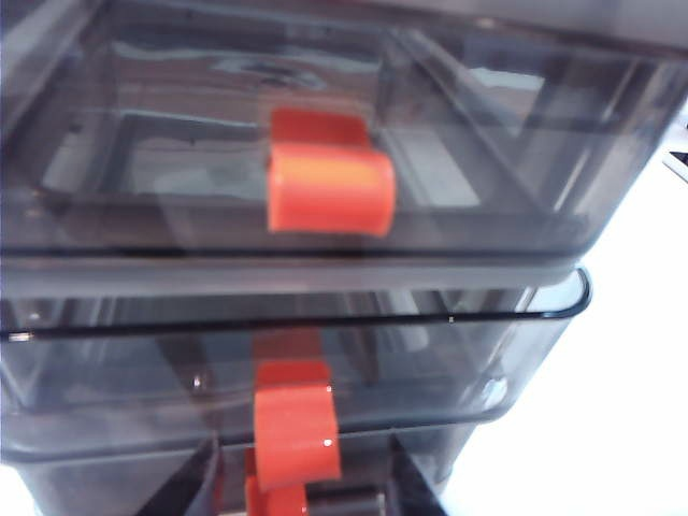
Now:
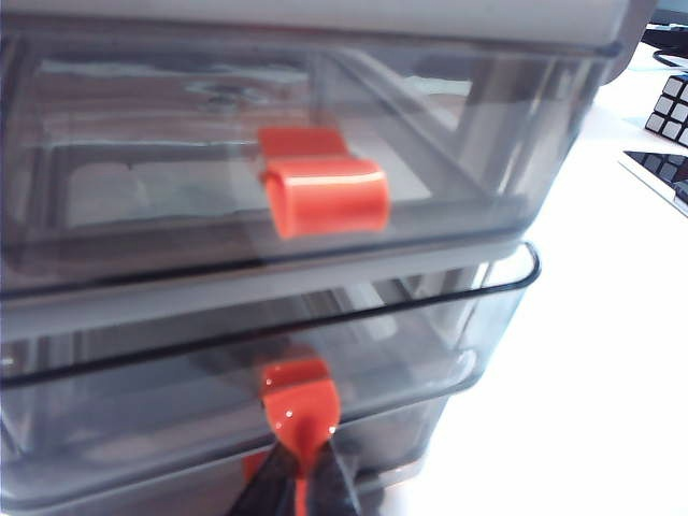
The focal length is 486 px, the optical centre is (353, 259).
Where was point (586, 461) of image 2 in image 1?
[654, 494]
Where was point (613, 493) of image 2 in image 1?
out of view
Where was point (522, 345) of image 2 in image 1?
[581, 365]
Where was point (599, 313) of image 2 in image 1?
[656, 332]
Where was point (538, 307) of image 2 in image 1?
[593, 324]
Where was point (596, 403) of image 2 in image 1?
[660, 431]
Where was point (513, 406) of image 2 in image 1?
[576, 433]
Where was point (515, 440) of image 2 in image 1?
[580, 469]
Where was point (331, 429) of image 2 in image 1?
moved
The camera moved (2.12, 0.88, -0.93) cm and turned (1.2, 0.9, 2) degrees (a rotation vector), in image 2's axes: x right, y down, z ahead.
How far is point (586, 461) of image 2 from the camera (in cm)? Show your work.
In image 1: (654, 494)
Lens distortion: small
Corrected for the turn = (654, 494) rotated by (-1.2, -0.9, -2) degrees = (655, 494)
Disparity in x = 655 − 586 = 69 px
Pixels from centre = 655 − 353 = 302 px
Depth = (focal length × move right − pixels from centre × move ahead) / disparity = (486 × 2.12 − 302 × (-0.93)) / 69 = (1030.32 − (-280.86)) / 69 = 1311.18 / 69 = 19.0 cm
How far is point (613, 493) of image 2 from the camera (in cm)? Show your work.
In image 1: out of view, so can't triangulate
Depth by eye ≈ 18.1 cm
